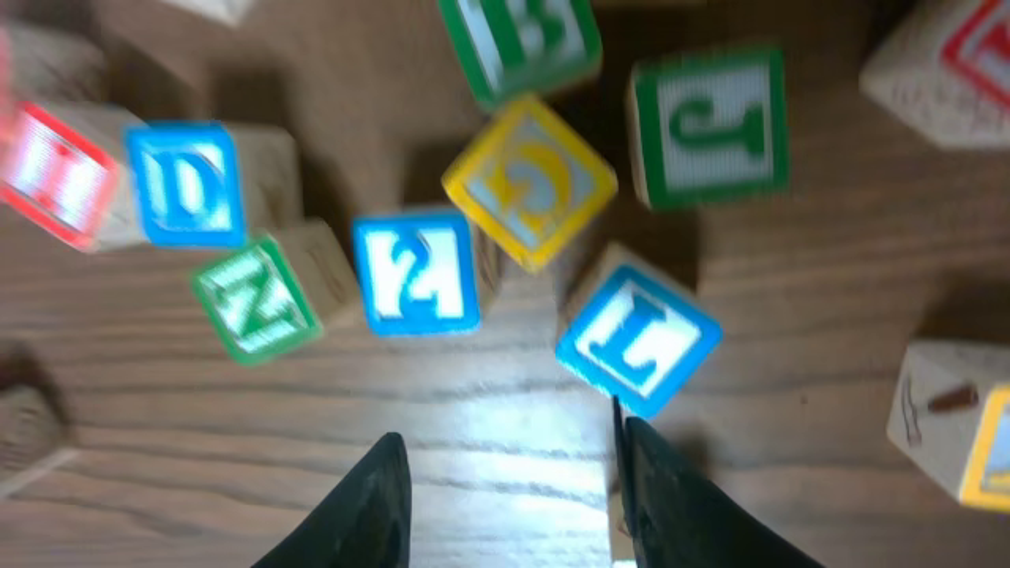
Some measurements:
**Question:** In Hebrew reading order, which of the blue-faced cube seen at column 639, row 336 or the blue block seen at column 412, row 245 would be read first?
**Answer:** The blue-faced cube

**Question:** Would a line sliding down from the top of the photo reach the wooden cube seen at column 531, row 183 before the blue-faced cube seen at column 639, row 336?
**Answer:** Yes

**Question:** In a top-to-bottom list of what's in the photo, would the blue-faced cube seen at column 639, row 336 be placed after the wooden cube seen at column 531, row 183?
**Answer:** Yes

**Question:** To bring the blue-faced cube seen at column 639, row 336 into the middle of the view after focusing on the blue block seen at column 412, row 245, should I tell the operator to pan right or left?
**Answer:** Right

